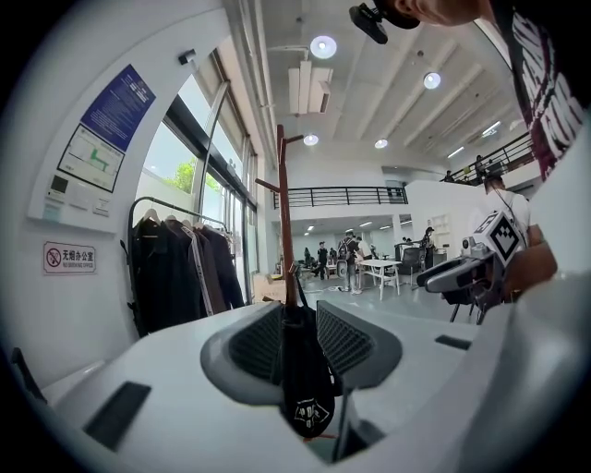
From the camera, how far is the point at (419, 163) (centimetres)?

Approximately 506.5cm.

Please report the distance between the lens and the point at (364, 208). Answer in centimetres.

Roughly 515.7cm from the viewpoint.

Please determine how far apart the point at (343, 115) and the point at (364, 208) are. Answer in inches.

About 142.2in, straight-line.

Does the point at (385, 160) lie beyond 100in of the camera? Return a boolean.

True

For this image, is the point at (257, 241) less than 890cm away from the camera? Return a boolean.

True

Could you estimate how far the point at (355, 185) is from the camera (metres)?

Maybe 5.176m.

